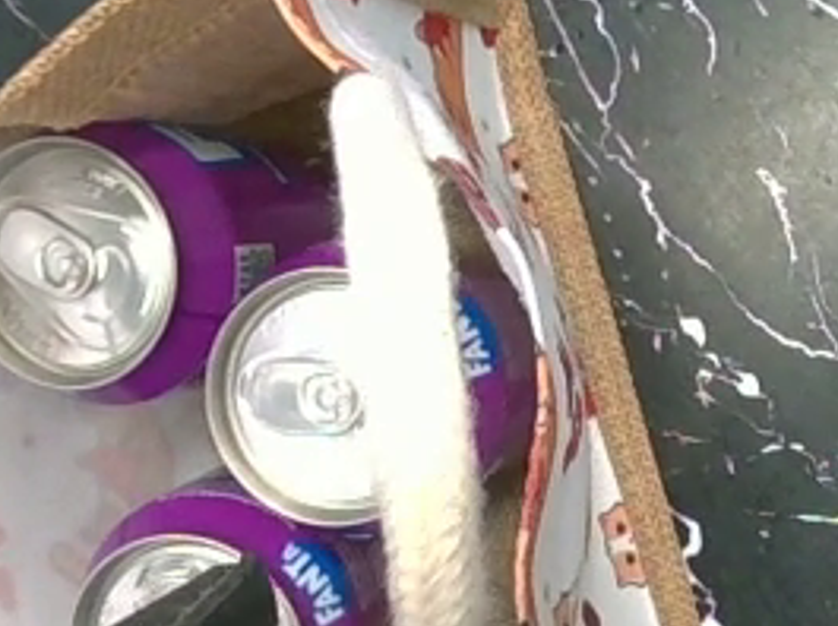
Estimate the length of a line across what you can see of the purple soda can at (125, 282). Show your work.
True span ~ 6.0 cm
Edge pixels: (90, 395), (174, 130)
Span in pixels = sqrt((174 - 90)**2 + (395 - 130)**2) = 278 px
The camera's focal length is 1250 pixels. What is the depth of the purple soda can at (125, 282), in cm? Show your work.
Depth = focal length * true span / span in pixels = 1250 * 6.0 / 278 = 27.0 cm
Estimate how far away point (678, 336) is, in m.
0.355
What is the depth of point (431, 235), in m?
0.152
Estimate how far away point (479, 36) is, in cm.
32.7
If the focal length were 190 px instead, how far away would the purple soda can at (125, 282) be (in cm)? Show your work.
Depth = focal length * true span / span in pixels = 190 * 6.0 / 278 = 4.1 cm
